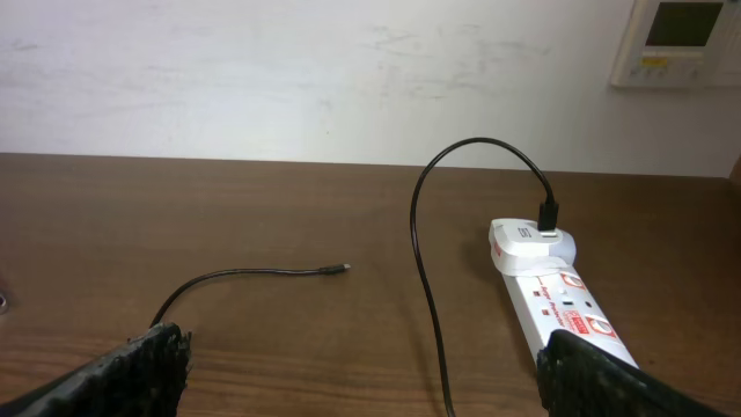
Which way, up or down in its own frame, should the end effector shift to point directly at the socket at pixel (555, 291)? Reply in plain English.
It's down.
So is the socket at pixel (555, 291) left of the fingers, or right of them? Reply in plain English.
Easy: right.
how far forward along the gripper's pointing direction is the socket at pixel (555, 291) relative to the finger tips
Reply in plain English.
About 19.3cm.
